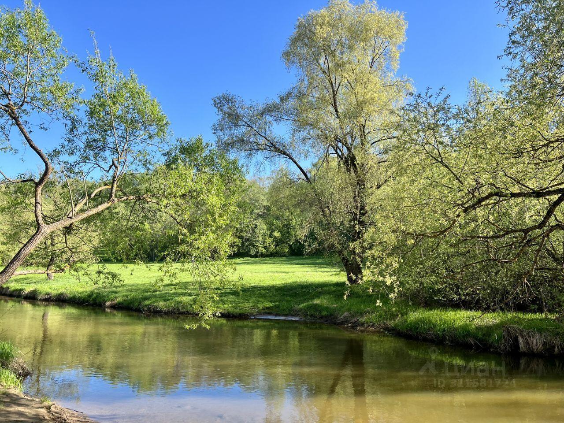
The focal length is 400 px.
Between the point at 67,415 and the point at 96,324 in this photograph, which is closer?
the point at 67,415

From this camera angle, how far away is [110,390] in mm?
10727

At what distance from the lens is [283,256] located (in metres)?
61.1

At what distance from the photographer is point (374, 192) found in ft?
61.0

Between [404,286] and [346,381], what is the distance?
6.82 meters

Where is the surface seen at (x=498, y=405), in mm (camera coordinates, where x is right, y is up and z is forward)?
(5153, -4607, 9508)

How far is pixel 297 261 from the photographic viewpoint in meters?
49.2

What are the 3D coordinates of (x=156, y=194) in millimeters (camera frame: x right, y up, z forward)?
(-3714, 488, 11797)

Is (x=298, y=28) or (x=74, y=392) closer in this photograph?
(x=74, y=392)

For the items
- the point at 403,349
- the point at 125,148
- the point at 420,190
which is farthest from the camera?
the point at 403,349

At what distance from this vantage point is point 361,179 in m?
19.6

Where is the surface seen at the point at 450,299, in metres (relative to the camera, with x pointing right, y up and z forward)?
(7.16, -3.74, 16.98)

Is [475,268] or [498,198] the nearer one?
[498,198]

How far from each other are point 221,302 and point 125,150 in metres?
13.2

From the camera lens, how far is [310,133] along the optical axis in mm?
20828

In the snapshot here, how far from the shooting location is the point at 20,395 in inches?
333

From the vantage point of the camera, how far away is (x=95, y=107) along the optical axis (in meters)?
11.7

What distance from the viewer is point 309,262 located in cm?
4834

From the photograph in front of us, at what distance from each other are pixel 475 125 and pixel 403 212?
8.38ft

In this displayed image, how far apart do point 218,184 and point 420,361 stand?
872 centimetres

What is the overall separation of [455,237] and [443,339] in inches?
216

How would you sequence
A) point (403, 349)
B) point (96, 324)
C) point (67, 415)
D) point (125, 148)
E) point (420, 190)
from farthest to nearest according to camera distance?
point (96, 324), point (403, 349), point (125, 148), point (420, 190), point (67, 415)

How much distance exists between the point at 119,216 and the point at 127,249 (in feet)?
4.16
